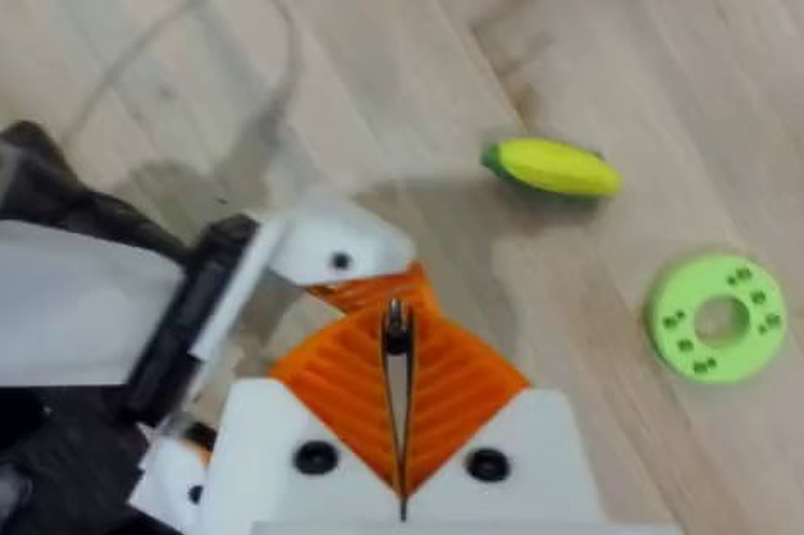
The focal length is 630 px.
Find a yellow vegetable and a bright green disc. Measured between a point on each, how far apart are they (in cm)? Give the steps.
Yellow vegetable: at (554, 167), depth ≈ 40.7 cm
Bright green disc: at (717, 318), depth ≈ 44.6 cm
Gap across the image ≈ 16.1 cm
Depth gap = 44.6 - 40.7 = 3.9 cm
Distance = sqrt(gap across the image^2 + depth gap^2) = sqrt(16.1^2 + 3.9^2) = 16.6 cm
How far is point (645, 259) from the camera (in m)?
0.443
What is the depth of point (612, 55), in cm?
42.3
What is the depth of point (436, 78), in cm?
42.9
